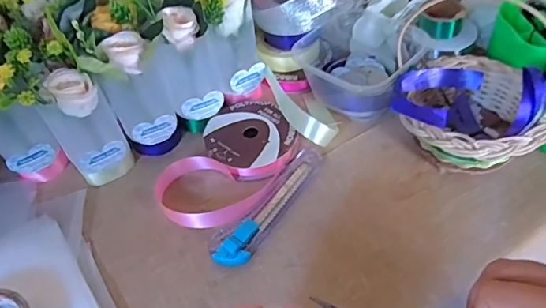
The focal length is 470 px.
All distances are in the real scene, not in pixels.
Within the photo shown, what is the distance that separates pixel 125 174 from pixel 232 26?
7.38 inches

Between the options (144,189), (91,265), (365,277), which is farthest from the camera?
(144,189)

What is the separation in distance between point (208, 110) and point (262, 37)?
0.112 meters

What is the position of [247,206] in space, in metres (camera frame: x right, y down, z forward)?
(-0.024, 0.049, 0.434)

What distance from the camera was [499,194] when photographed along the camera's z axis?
41.3 centimetres

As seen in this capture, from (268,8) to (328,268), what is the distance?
28.1 centimetres

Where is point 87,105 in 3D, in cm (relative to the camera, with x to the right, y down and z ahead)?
(-16.5, -4.3, 41.7)

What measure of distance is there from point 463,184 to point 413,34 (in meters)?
0.178

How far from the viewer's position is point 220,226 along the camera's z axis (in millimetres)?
423

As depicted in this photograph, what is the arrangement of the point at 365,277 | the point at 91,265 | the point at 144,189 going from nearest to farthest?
the point at 365,277 → the point at 91,265 → the point at 144,189

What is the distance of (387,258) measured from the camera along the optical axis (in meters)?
0.383

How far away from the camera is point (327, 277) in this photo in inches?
14.87

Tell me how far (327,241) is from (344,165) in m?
0.086

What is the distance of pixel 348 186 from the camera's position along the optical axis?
43.9 centimetres

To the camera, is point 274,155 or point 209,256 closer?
point 209,256

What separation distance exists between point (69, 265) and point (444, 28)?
1.439 ft

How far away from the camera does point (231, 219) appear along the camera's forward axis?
1.397 ft

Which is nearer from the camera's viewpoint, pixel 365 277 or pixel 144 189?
pixel 365 277

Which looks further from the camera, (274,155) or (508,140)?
(274,155)

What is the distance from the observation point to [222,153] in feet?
1.514

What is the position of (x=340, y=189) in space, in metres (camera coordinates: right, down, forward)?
(0.063, 0.033, 0.437)

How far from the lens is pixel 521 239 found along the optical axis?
1.266 ft

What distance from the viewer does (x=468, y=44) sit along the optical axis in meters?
0.495
